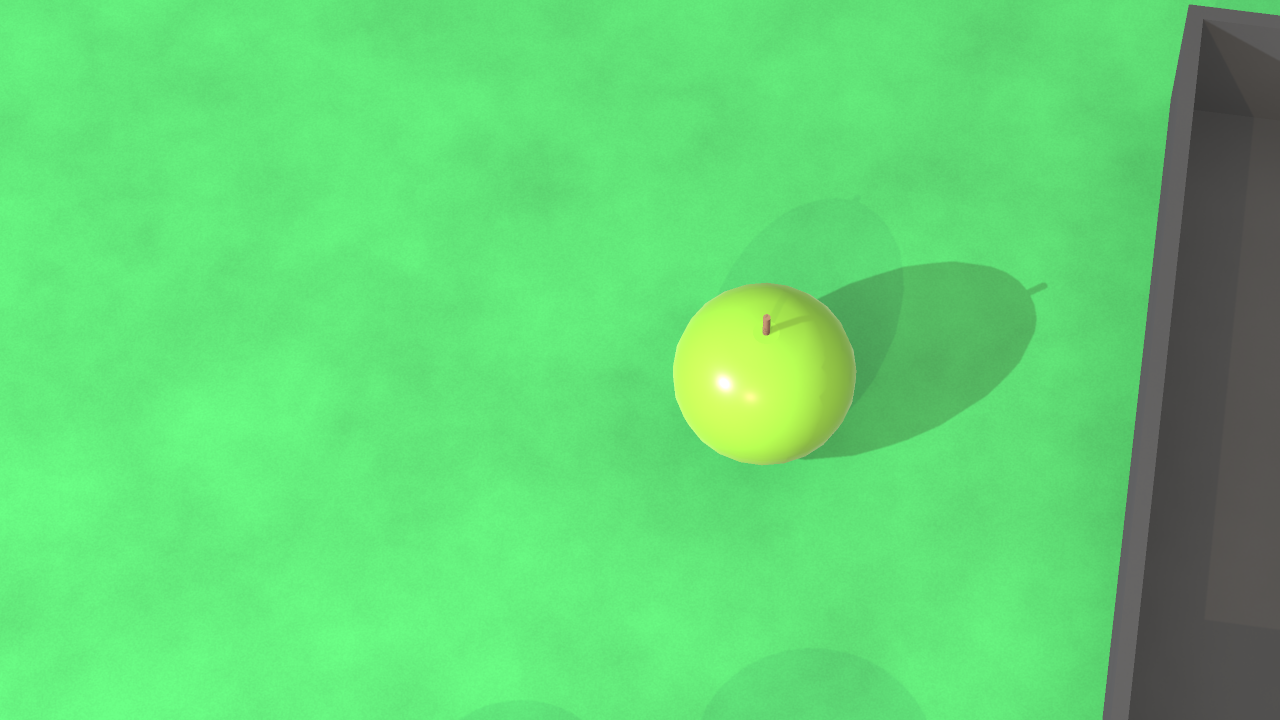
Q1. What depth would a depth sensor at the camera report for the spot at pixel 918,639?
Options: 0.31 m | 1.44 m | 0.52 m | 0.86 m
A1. 1.44 m

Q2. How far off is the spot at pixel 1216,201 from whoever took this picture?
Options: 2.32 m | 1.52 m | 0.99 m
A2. 1.52 m

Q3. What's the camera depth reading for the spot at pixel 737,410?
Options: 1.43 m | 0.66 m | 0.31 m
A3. 1.43 m

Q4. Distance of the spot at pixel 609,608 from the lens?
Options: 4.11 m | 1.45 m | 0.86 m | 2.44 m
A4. 1.45 m

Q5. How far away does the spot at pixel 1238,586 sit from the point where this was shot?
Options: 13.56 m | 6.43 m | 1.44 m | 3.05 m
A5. 1.44 m

